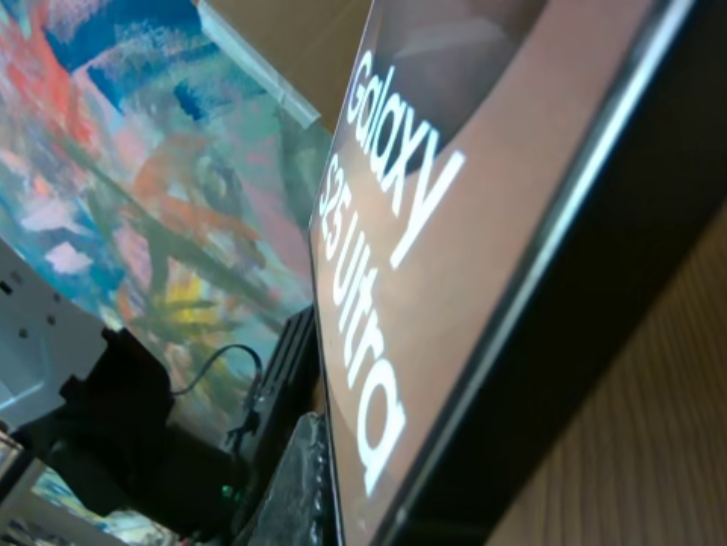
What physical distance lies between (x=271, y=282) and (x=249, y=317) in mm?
152

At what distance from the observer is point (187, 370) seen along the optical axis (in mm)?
1391

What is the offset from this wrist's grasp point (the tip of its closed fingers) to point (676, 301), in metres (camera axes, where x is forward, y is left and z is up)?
(0.135, -0.147, 0.022)

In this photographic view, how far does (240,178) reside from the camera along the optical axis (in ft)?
2.970

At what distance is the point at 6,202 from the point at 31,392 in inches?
42.64

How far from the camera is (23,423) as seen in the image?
261mm

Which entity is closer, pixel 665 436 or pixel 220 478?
pixel 665 436

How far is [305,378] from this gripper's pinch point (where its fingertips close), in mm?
338

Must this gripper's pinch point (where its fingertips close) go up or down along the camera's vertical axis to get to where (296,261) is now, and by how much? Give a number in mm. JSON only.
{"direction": "up", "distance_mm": 58}

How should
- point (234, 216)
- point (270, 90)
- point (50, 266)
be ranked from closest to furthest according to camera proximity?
point (270, 90) < point (234, 216) < point (50, 266)

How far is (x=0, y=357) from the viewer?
250 millimetres

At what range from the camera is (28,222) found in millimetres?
1124

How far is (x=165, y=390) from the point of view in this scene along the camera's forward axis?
33.1cm

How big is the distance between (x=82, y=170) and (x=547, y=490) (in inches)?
41.63

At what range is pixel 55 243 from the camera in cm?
115.3

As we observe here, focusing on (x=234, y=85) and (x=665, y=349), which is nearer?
(x=665, y=349)

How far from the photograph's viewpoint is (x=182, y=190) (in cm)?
95.8

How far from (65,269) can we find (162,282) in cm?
28.6

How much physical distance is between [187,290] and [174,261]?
0.300 feet

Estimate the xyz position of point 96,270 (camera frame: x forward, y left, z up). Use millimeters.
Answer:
(1186, 672, 6)

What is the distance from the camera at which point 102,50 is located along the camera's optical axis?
789mm

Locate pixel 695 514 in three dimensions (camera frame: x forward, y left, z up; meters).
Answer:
(0.171, -0.111, -0.081)

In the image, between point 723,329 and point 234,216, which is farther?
point 234,216

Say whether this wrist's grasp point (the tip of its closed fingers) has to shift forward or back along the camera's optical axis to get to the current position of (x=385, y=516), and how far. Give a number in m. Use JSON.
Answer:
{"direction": "back", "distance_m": 0.043}

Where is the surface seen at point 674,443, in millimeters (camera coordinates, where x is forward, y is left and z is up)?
(190, -116, -64)

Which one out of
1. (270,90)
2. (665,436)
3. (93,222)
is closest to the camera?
(665,436)

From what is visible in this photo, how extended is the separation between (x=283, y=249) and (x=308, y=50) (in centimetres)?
41.1
